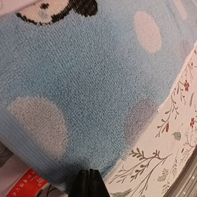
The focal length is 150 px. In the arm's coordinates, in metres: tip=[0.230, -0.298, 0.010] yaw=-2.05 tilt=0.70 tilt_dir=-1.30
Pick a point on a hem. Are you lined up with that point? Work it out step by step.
Hem: at (63, 181)
Going straight down, the gripper lands at: (84, 172)
Error right in the image ≈ -0.017 m
Error up in the image ≈ -0.002 m
Image right, in the arm's axes = (cos(yaw), sin(yaw)) = (cos(-2.05), sin(-2.05)) = (-0.461, -0.887)
Image up, in the arm's axes = (-sin(yaw), cos(yaw)) = (0.887, -0.461)
Move = error right * image right + error up * image up = -0.017 * (-0.461, -0.887) + (-0.002) * (0.887, -0.461) = (0.006, 0.016) m
Goal = tip + move = (0.230, -0.298) + (0.006, 0.016) = (0.236, -0.282) m
Distance to move = sqrt(0.006^2 + 0.016^2) = 0.017 m
Lined up (within 0.02 m)? 0.017 < 0.02, so yes
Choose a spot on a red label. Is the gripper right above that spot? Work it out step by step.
Red label: at (24, 192)
Going straight down, the gripper lands at: (84, 172)
Error right in the image ≈ -0.044 m
Error up in the image ≈ -0.008 m
Image right, in the arm's axes = (cos(yaw), sin(yaw)) = (cos(-2.05), sin(-2.05)) = (-0.461, -0.887)
Image up, in the arm's axes = (-sin(yaw), cos(yaw)) = (0.887, -0.461)
Move = error right * image right + error up * image up = -0.044 * (-0.461, -0.887) + (-0.008) * (0.887, -0.461) = (0.013, 0.043) m
Goal = tip + move = (0.230, -0.298) + (0.013, 0.043) = (0.243, -0.255) m
Distance to move = sqrt(0.013^2 + 0.043^2) = 0.045 m
Lined up (within 0.02 m)? 0.045 >= 0.02, so no
